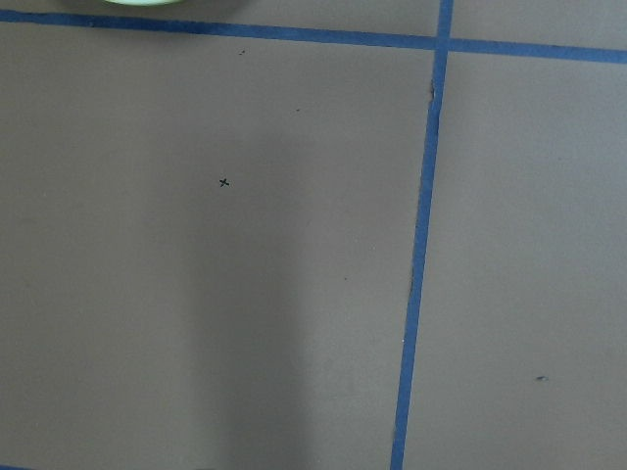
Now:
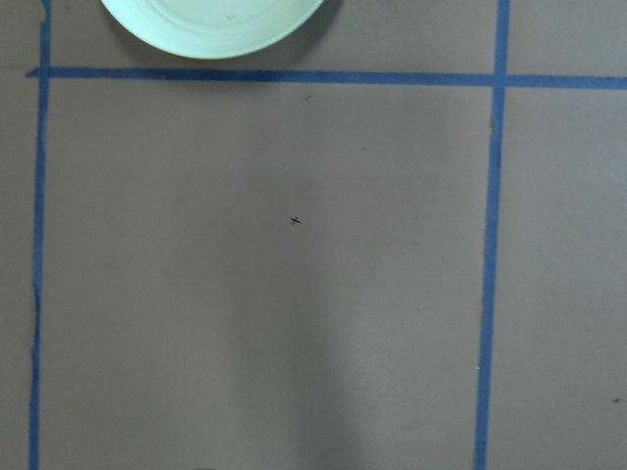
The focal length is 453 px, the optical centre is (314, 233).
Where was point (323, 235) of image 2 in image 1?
[253, 199]
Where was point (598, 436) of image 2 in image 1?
[520, 413]
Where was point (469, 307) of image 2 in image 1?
[399, 279]
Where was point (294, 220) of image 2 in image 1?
[222, 182]
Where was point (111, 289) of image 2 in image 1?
[32, 246]
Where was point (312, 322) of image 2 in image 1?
[238, 288]
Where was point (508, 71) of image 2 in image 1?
[452, 35]
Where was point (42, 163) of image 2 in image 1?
out of view
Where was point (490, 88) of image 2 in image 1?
[432, 52]
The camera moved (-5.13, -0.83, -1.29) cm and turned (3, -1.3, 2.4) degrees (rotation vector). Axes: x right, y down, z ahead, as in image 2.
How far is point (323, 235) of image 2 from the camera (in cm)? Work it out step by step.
Same point in image 1: (253, 199)
Lens distortion: small
With the camera's turn undone = (253, 199) rotated by (-3, 1.3, -2.4) degrees = (263, 225)
Shift in x = 263 - 323 = -60 px
Pixels from centre = 263 - 314 = -51 px
Depth = (focal length * move right - pixels from centre * move ahead) / shift = (453 * (-5.13) - (-51) * (-1.29)) / (-60) = (-2323.89 - 65.79) / (-60) = -2389.68 / (-60) = 39.8 cm
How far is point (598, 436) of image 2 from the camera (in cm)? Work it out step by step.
Same point in image 1: (520, 413)
Lens distortion: small
With the camera's turn undone = (520, 413) rotated by (-3, 1.3, -2.4) degrees = (545, 434)
Shift in x = 545 - 598 = -53 px
Pixels from centre = 545 - 314 = 231 px
Depth = (focal length * move right - pixels from centre * move ahead) / shift = (453 * (-5.13) - 231 * (-1.29)) / (-53) = (-2323.89 - (-297.99)) / (-53) = -2025.9 / (-53) = 38.2 cm
